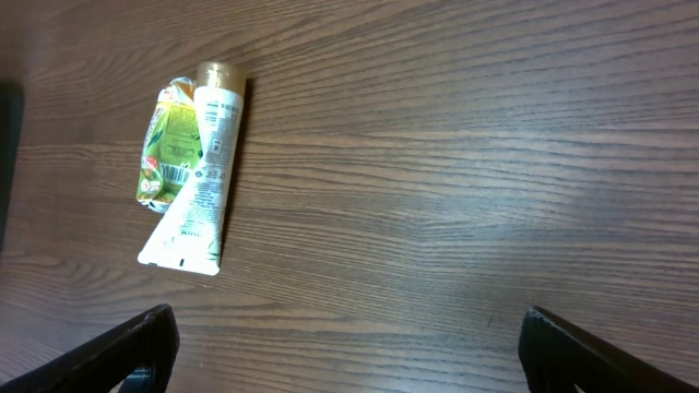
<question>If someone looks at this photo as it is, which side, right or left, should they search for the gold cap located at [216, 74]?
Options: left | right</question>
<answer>left</answer>
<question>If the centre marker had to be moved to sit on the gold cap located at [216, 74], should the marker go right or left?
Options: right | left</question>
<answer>left</answer>
